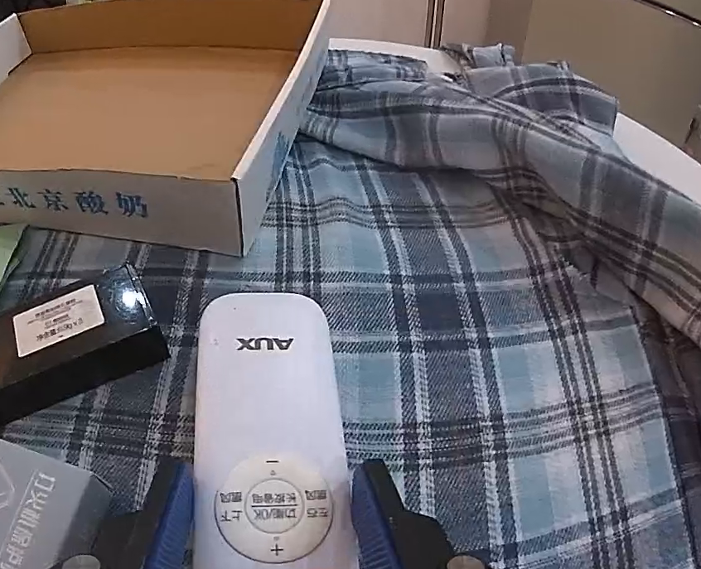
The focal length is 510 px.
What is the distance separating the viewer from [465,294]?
0.630 ft

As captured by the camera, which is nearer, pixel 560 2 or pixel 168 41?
pixel 168 41

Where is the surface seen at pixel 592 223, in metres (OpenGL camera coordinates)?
(0.101, 0.027, -0.195)

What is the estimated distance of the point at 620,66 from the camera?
104.2 centimetres

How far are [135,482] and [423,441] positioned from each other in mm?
87

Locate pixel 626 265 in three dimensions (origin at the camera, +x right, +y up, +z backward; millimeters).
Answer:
(116, 11, -191)

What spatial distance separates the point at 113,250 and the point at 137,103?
0.122 meters

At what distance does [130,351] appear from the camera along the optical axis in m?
0.149

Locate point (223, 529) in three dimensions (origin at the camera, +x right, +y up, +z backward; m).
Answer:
(-0.029, -0.059, -0.109)

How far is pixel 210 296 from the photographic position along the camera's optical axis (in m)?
0.180

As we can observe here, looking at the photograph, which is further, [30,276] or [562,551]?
[30,276]

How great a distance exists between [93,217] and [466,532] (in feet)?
0.578

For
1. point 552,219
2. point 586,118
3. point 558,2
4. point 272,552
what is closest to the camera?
point 272,552

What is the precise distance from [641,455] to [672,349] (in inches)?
2.04

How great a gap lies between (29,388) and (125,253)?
7.3cm

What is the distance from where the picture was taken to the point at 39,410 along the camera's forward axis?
0.141 m

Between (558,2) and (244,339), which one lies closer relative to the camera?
(244,339)

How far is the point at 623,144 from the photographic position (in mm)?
304

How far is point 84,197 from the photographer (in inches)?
6.86

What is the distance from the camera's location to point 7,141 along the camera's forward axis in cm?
24.3

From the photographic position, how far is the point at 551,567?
0.124 m

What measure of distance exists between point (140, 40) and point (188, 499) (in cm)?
30.9

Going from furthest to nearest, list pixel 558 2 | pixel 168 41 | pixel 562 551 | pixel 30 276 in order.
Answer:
1. pixel 558 2
2. pixel 168 41
3. pixel 30 276
4. pixel 562 551
